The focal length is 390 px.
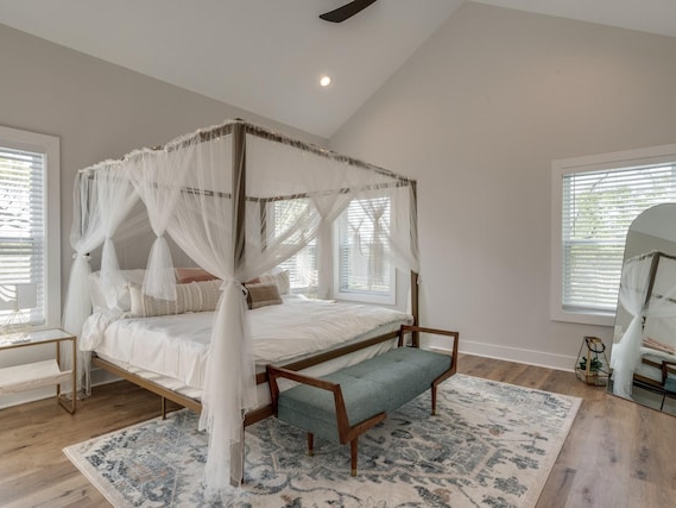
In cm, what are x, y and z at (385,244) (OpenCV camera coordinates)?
(45, -9, 372)

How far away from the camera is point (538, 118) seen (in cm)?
434

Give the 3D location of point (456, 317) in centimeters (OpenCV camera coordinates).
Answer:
(151, 80, 495)

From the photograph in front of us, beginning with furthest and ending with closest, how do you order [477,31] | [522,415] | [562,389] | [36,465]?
[477,31] → [562,389] → [522,415] → [36,465]

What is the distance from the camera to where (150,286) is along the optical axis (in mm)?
3277

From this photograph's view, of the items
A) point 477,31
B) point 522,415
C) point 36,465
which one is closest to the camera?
point 36,465

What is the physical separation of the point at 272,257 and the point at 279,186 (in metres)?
0.53

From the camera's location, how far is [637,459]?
2435 millimetres

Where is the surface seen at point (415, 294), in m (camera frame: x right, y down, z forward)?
(0.79, 0.41, 3.98)

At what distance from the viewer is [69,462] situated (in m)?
2.46

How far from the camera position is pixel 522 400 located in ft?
11.1

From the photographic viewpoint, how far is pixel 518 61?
4453 millimetres

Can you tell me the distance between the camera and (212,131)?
237 centimetres

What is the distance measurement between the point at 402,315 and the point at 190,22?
3.42m

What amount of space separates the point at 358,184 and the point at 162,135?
2365 mm

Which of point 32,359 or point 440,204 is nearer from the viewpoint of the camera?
point 32,359

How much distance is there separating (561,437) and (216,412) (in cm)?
234

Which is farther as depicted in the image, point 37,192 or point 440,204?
point 440,204

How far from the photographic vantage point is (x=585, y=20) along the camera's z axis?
3985 millimetres

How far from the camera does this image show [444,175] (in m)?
5.05

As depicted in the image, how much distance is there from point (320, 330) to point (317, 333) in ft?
0.26

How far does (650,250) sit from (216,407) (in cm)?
390

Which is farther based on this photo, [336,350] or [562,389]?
[562,389]
